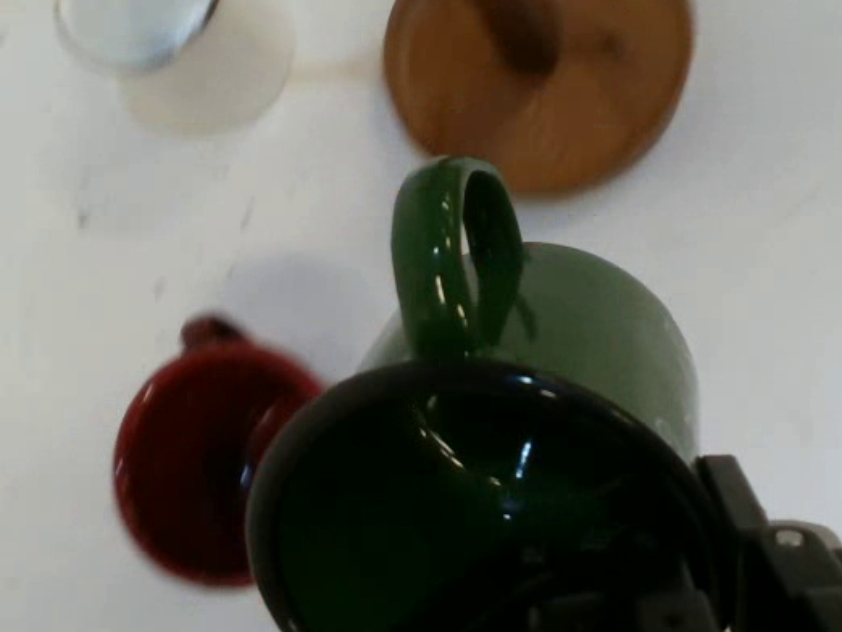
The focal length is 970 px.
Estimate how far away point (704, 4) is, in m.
0.457
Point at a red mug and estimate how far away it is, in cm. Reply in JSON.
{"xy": [187, 457], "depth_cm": 42.2}
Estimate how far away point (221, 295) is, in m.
0.492
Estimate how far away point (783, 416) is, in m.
0.412
